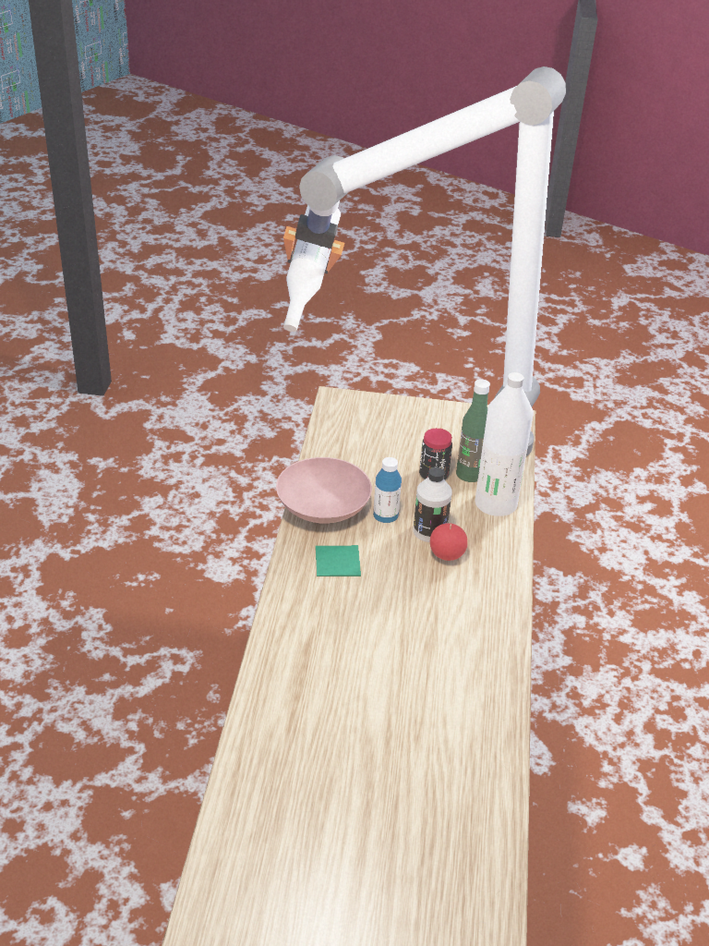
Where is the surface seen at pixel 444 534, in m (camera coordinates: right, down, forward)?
(0.172, 0.117, 2.201)

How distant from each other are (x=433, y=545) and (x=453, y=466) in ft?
1.006

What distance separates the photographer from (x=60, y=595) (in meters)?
2.962

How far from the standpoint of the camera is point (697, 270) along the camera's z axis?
177.29 inches

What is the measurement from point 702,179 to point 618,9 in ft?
2.341

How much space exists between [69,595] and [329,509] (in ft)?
3.136

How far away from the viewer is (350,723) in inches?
75.42

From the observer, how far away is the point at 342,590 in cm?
216.1

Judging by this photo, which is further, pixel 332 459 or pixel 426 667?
pixel 332 459

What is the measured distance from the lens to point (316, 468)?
2.399 m

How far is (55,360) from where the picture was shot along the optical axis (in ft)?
12.491

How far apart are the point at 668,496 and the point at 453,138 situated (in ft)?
5.378

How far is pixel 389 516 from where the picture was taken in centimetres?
230.8

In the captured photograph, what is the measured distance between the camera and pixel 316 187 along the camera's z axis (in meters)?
2.162

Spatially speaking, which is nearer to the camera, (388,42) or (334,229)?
(334,229)

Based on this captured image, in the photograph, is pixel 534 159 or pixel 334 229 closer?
pixel 534 159

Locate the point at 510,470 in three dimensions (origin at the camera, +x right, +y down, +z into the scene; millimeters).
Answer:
(309, -5, 2279)
